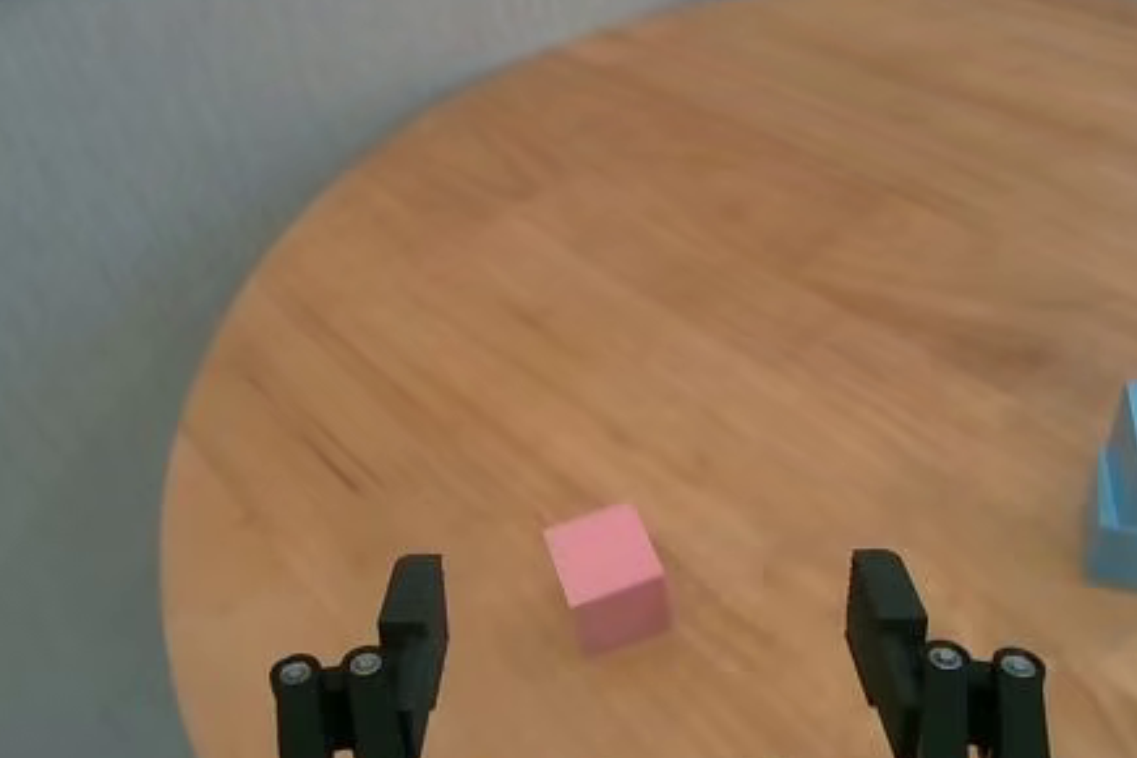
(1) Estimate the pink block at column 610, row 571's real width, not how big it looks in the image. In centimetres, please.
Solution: 2.8 centimetres
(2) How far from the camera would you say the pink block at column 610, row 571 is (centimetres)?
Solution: 30.4 centimetres
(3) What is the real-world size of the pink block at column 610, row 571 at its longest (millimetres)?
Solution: 40 millimetres
